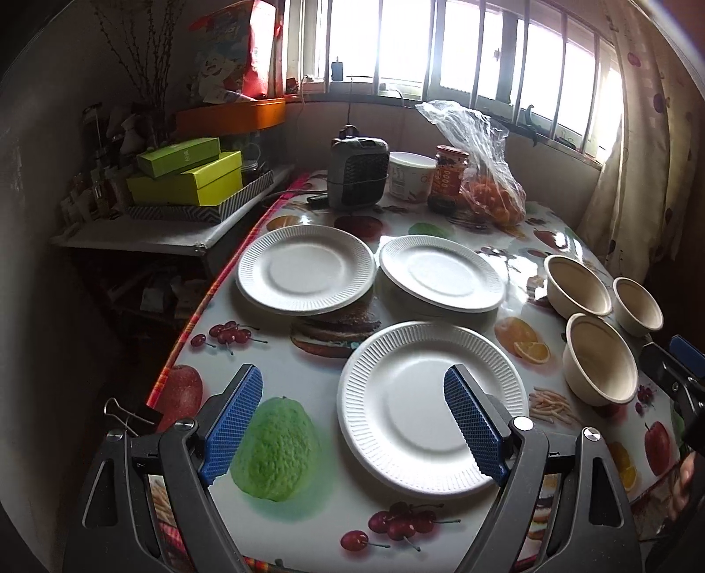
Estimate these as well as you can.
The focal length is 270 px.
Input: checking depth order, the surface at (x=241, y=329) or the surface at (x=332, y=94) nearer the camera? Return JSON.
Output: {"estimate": "surface at (x=241, y=329)"}
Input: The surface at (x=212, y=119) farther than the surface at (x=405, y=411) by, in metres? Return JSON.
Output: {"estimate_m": 0.287}
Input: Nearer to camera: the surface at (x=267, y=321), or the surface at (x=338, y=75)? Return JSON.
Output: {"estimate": "surface at (x=267, y=321)"}
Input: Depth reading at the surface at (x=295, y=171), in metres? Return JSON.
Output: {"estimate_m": 0.754}
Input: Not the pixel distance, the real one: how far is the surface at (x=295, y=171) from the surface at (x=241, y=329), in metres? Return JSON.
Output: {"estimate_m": 0.640}
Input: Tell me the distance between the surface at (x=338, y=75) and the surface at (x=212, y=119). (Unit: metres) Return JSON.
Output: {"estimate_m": 0.375}
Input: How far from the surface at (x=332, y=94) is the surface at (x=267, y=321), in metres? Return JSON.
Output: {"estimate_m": 0.690}
